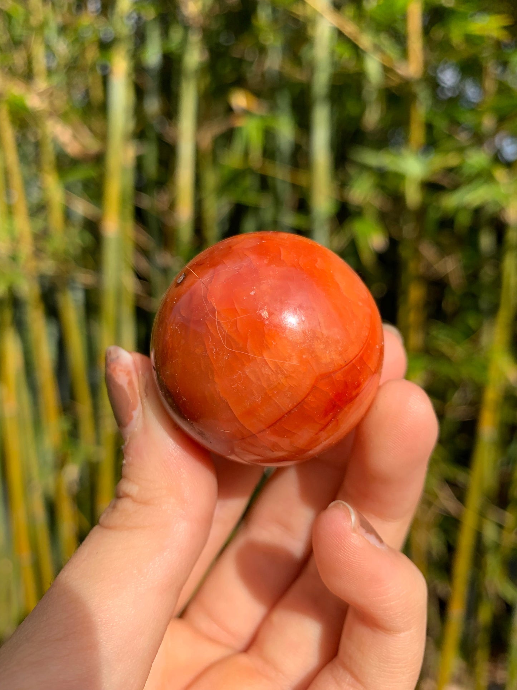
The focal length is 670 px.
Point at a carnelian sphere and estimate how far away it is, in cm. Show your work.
Position in the image: (267, 348)
Opposite edges: (263, 463), (271, 232)
Size in pixels = sqrt((271 - 263)^2 + (463 - 232)^2) = 231 px
Real size: about 4.6 cm
Distance from the camera = focal length * real size / size in pixels = 670 * 4.6 / 231 = 13.3 cm
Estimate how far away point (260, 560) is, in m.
0.179
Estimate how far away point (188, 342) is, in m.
0.133
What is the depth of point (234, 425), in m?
0.133
